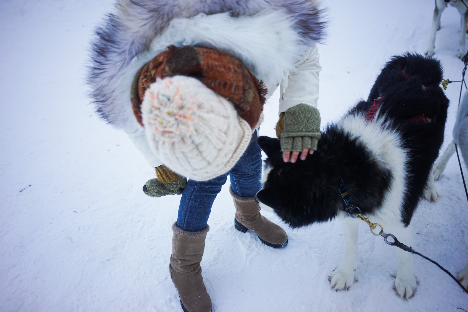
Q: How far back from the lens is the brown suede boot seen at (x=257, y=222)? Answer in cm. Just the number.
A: 116.5
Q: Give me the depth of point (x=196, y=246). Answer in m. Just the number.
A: 0.957
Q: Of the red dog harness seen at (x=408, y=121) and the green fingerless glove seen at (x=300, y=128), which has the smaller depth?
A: green fingerless glove
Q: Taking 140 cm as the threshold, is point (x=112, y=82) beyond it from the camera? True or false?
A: False.
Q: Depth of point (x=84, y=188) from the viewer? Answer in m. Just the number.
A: 1.498
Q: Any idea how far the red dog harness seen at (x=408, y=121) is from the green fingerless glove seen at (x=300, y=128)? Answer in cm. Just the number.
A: 46.6
